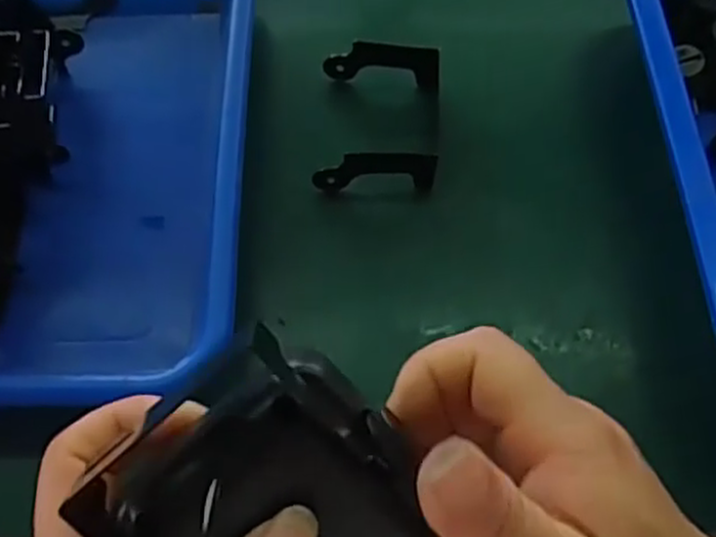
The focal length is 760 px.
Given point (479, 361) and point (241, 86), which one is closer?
point (479, 361)

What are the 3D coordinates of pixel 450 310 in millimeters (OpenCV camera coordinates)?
(38, 18, 313)

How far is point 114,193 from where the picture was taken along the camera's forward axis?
338 millimetres

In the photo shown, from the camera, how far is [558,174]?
1.115ft

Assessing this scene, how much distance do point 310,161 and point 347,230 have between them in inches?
1.69

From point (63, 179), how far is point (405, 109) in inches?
6.36

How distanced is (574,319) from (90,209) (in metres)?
0.213

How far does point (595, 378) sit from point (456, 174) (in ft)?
0.359

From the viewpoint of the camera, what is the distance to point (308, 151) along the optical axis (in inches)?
14.06

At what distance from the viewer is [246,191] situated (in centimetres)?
34.4

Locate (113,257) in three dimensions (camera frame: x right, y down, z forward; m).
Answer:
(-0.103, -0.005, 0.320)

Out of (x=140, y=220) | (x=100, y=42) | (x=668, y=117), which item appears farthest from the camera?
(x=100, y=42)

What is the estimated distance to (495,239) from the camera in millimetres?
327

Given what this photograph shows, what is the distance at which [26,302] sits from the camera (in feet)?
1.018

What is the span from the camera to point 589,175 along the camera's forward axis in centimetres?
33.8

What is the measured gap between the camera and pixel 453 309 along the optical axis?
1.030 ft

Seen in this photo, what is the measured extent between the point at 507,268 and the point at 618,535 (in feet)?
0.496

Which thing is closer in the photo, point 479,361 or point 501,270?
point 479,361

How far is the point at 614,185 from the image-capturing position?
334 millimetres

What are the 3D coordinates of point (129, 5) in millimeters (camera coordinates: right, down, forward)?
(-118, -136, 391)

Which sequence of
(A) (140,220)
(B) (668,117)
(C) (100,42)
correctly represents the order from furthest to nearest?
(C) (100,42)
(A) (140,220)
(B) (668,117)

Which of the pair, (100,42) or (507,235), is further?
(100,42)

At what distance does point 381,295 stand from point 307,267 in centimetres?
3.4
